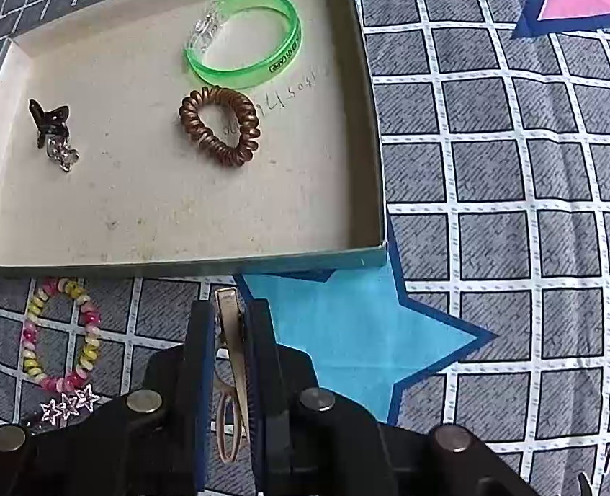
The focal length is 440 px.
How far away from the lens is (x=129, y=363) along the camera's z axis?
0.230 m

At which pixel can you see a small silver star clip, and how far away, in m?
[70, 405], 0.223 m

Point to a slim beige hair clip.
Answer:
[230,360]

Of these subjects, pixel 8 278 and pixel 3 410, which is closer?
pixel 3 410

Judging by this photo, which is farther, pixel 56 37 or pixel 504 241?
pixel 56 37

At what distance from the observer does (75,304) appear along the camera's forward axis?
24.7 centimetres

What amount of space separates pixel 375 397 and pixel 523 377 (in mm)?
74

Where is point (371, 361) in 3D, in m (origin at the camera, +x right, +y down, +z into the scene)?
(0.033, 0.054, 0.208)

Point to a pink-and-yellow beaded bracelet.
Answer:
[61,335]

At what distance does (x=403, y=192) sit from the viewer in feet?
0.739

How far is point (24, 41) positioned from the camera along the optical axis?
294 millimetres

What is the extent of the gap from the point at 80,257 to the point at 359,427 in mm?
234

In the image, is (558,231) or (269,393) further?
(558,231)

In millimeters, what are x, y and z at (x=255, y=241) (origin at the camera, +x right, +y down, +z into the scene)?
(-26, -4, 231)

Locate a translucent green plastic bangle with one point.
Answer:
(245, 37)

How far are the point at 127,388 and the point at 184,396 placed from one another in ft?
0.571

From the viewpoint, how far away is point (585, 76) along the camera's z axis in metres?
0.218

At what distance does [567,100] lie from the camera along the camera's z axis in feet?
0.708

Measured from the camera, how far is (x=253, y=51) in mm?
262

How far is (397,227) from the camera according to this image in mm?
222

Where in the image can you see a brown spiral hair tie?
(220, 127)

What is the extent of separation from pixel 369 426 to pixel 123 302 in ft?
0.674
